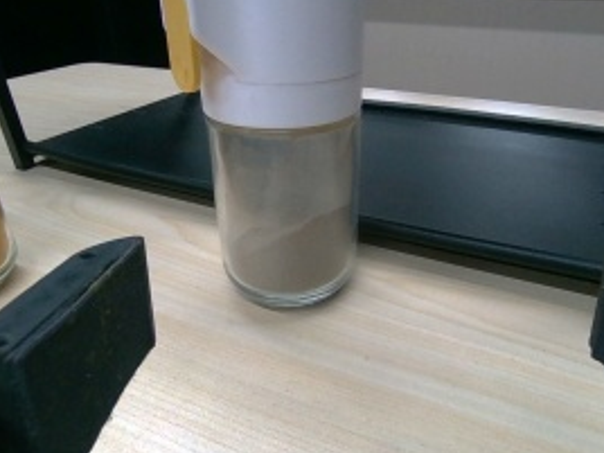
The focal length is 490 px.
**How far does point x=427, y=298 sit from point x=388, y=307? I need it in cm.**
2.2 centimeters

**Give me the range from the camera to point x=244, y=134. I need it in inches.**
8.1 inches

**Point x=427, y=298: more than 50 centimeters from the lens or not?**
no

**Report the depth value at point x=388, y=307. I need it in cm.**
24.8 centimeters

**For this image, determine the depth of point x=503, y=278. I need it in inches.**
10.5 inches

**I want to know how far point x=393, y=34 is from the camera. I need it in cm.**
150.1 centimeters

